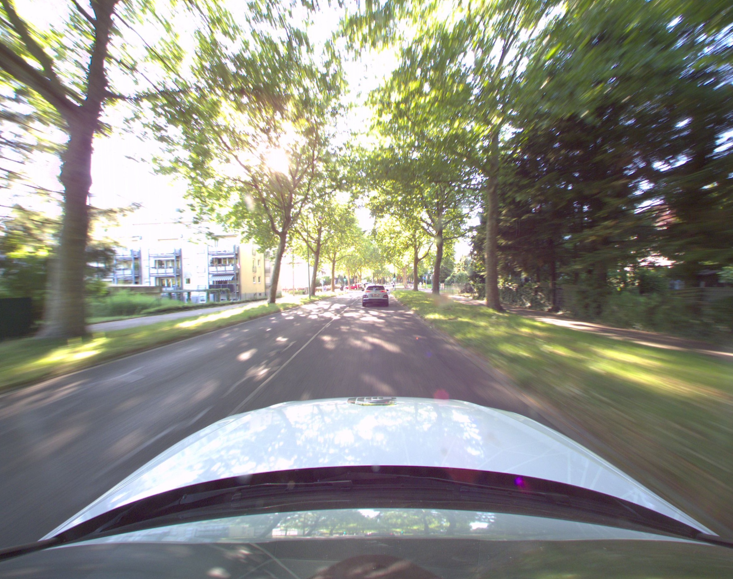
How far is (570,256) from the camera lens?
637 inches

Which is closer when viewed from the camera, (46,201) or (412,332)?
(412,332)

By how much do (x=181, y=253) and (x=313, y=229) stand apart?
21.5m

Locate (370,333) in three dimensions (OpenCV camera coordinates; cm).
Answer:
(12, 133, 941)

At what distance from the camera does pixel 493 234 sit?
14.3m

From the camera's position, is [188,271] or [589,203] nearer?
[589,203]

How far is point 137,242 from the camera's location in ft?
144

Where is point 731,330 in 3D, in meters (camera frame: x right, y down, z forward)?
(10.94, 1.21, 8.99)

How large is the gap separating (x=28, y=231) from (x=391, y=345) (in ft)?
52.8

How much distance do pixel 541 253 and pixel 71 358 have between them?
1878 centimetres

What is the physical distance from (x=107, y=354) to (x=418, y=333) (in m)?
7.65

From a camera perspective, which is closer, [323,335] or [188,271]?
[323,335]

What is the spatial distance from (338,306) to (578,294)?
47.0ft

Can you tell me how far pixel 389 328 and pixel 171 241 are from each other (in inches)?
1788

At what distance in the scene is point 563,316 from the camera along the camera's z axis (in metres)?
16.7

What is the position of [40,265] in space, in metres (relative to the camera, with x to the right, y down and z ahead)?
(-13.92, -1.02, 12.89)

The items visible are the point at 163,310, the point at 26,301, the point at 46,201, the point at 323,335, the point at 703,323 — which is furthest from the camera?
the point at 163,310

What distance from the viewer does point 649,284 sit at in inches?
1098

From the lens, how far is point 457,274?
74.8 meters

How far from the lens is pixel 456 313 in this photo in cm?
1252

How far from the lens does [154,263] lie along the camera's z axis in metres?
43.8

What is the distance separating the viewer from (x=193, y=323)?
1195 centimetres

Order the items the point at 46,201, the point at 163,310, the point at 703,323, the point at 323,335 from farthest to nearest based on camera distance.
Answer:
the point at 163,310, the point at 46,201, the point at 703,323, the point at 323,335
